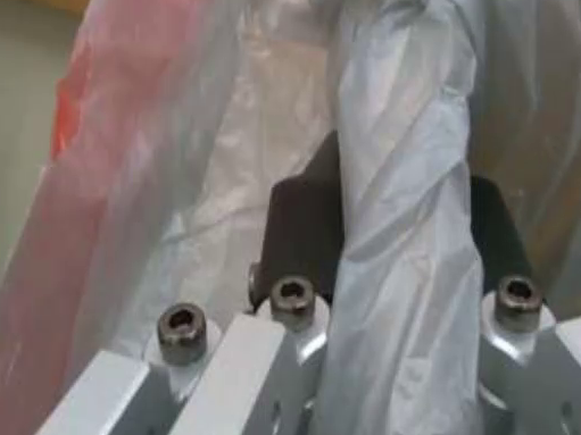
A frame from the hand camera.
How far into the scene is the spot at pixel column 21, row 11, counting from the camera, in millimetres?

~299 millimetres

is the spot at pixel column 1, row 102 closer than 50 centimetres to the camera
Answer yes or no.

Yes

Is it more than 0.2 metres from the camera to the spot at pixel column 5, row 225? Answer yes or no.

Yes

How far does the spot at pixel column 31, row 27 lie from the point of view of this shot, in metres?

~0.302 metres

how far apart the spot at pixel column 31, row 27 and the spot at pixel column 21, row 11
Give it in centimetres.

~0.8 centimetres

